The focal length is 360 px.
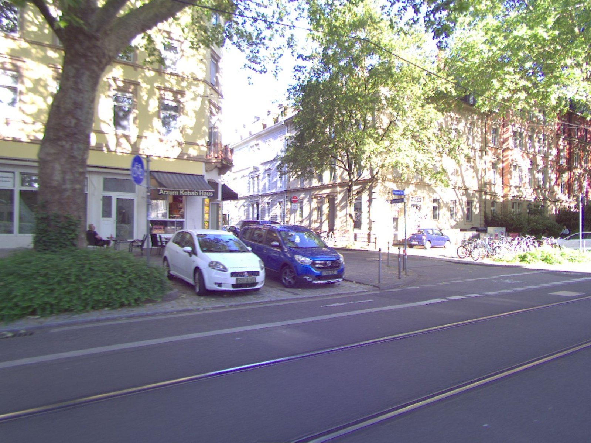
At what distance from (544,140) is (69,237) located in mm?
49532

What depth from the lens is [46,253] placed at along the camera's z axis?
7.40 metres

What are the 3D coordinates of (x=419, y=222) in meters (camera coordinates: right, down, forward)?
(10.61, 0.09, 31.21)

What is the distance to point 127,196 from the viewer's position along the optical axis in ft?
61.6

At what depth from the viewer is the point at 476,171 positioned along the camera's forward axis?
35.4 metres

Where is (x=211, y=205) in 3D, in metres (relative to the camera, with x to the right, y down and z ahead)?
(-5.31, -0.94, 22.83)

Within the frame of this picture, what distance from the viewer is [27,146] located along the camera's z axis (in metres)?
16.5

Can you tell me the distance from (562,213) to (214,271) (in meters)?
46.7

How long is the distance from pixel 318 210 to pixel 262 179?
1135 cm

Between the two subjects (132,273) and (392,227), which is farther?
(392,227)

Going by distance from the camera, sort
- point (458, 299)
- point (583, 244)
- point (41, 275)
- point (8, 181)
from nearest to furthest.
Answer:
point (41, 275), point (458, 299), point (8, 181), point (583, 244)

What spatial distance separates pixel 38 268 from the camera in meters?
6.91

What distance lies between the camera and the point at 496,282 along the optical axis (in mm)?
10535

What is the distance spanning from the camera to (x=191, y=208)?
2050 cm

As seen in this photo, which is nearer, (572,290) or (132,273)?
(132,273)

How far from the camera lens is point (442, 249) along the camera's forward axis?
886 inches

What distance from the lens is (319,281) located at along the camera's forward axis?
10646 mm

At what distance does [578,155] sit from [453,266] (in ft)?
146

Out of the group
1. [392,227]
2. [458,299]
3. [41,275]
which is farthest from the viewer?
[392,227]

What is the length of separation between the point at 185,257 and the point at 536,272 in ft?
38.4

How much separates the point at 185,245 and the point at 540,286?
9.33 m

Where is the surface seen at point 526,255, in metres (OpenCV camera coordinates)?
(11.11, 1.58, 17.62)
